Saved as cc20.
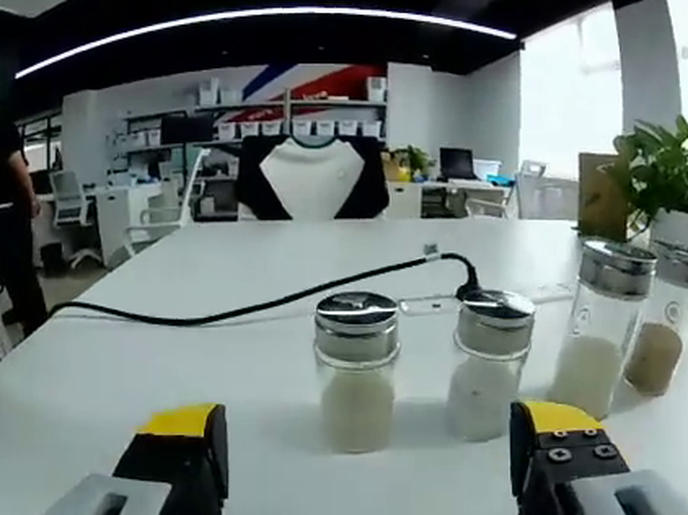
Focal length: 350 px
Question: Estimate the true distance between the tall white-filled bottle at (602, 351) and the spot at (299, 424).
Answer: About 20 cm.

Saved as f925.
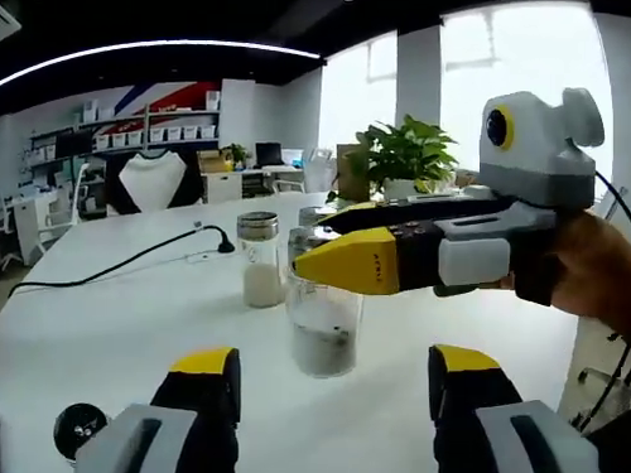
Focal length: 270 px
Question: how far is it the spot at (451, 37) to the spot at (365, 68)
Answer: Estimated: 139 cm.

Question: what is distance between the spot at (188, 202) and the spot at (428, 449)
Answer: Best guess: 117 cm.

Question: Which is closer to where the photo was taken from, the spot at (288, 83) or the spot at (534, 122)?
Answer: the spot at (534, 122)

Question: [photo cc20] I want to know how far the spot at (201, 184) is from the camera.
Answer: Estimated at 440 cm.

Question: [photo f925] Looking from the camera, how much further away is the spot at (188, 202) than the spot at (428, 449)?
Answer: Estimated 92 cm.

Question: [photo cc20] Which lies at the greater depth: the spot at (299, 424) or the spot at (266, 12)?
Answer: The spot at (266, 12).

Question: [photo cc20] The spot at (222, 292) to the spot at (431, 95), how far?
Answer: Looks like 519 cm.

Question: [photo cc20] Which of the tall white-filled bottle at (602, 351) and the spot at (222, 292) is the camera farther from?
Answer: It's the spot at (222, 292).

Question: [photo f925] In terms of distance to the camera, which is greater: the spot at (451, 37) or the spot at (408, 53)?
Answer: Farther: the spot at (408, 53)

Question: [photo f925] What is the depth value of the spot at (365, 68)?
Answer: Roughly 308 cm.

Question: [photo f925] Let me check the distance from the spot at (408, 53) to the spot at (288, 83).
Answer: 312 cm or so.

